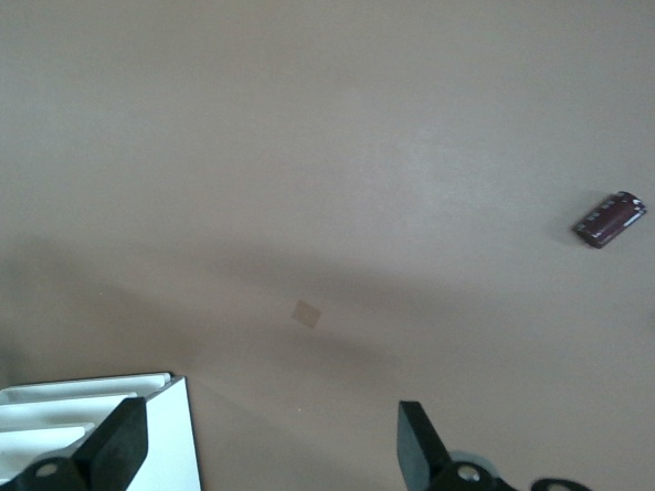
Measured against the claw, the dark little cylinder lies right.
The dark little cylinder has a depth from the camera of 39.2 centimeters.
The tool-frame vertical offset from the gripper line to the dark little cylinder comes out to 7.6 centimeters up.
